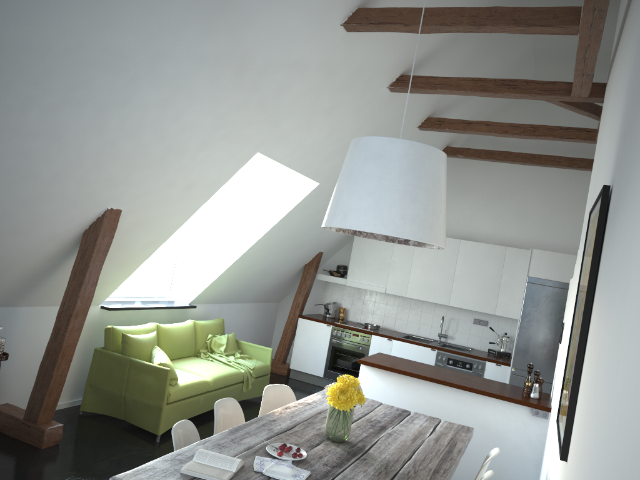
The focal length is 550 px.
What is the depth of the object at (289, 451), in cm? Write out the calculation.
Edge pixels: (277, 449), (305, 454)
Physical span ≈ 14.0 cm
Span in pixels = √((305 − 277)² + (454 − 449)²) = 28 px
Distance from the camera = focal length × physical span / span in pixels = 550 × 14.0 / 28 = 275.0 cm
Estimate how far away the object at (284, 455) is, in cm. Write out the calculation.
Edge pixels: (265, 448), (306, 456)
Physical span ≈ 20.5 cm
Span in pixels = √((306 − 265)² + (456 − 448)²) = 42 px
Distance from the camera = focal length × physical span / span in pixels = 550 × 20.5 / 42 = 268.5 cm
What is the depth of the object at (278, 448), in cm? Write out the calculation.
Edge pixels: (263, 442), (291, 447)
Physical span ≈ 13.9 cm
Span in pixels = √((291 − 263)² + (447 − 442)²) = 28 px
Distance from the camera = focal length × physical span / span in pixels = 550 × 13.9 / 28 = 273.0 cm
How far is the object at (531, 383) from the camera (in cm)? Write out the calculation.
Edge pixels: (533, 364), (527, 396)
Physical span ≈ 28.7 cm
Span in pixels = √((533 − 527)² + (396 − 364)²) = 33 px
Distance from the camera = focal length × physical span / span in pixels = 550 × 28.7 / 33 = 478.3 cm
